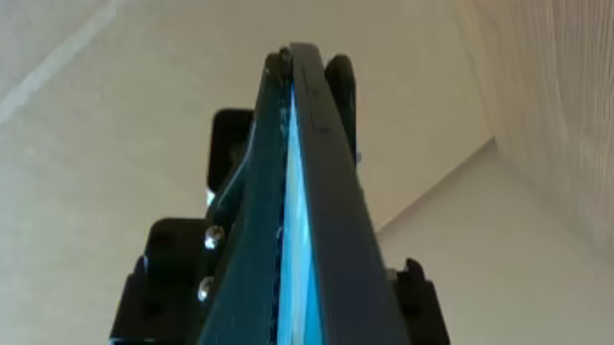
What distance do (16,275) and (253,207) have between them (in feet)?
1.778

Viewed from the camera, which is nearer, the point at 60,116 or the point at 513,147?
the point at 60,116

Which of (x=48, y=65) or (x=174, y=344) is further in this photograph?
(x=48, y=65)

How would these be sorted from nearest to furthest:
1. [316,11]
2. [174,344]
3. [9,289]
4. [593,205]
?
1. [174,344]
2. [316,11]
3. [9,289]
4. [593,205]

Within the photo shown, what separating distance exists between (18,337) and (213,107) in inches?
14.18

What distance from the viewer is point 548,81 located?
562 millimetres

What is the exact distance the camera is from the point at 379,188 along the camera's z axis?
0.889 m

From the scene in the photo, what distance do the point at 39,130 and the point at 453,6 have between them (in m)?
0.444

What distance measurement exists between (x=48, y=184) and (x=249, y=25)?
23.4cm

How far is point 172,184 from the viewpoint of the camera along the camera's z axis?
620 millimetres

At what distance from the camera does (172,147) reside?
581 mm

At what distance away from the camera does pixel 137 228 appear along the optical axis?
639 millimetres

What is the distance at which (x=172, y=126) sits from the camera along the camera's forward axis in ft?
1.843

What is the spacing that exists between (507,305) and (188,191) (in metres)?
0.555

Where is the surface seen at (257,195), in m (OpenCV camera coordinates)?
(-0.012, 0.005, 0.135)

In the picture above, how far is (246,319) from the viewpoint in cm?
13.8

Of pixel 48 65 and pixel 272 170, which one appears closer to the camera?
pixel 272 170

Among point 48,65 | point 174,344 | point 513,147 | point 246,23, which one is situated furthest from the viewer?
point 513,147

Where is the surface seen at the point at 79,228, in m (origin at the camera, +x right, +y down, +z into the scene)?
(-0.231, 0.058, 0.591)

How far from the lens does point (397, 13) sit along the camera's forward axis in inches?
24.42

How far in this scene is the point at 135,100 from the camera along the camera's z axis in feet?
1.689

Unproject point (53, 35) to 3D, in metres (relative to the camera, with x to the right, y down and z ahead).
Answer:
(-0.187, -0.101, 0.433)

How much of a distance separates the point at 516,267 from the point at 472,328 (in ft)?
0.407
